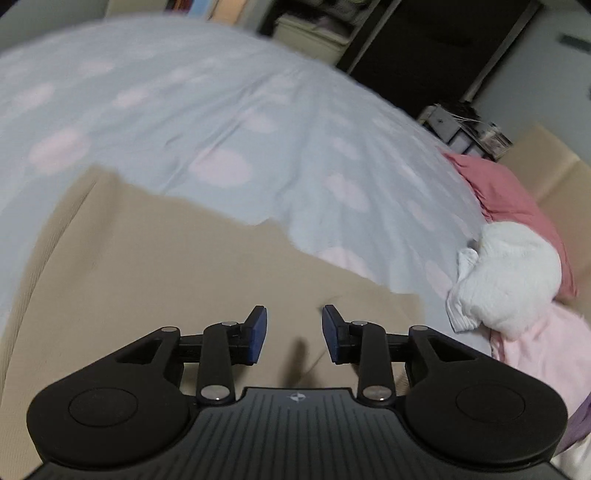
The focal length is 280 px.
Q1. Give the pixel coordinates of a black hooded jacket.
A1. This image doesn't seem to have a black hooded jacket in it.

Q2. So how far away from us is the point at <520, 297> in this picture?
A2. 274 mm

Q3. Point to a bed, then give the depth in mm.
A3. <185, 100>, 289 mm

Q4. Tell me how far into the scene the point at <172, 187> sits, measured from the camera.
A4. 201 mm

Q5. Can you see the beige garment?
A5. yep

Q6. Can you estimate how far the point at <414, 62> is from the rose-pink pillow seen at <513, 199>?
A6. 1475 mm

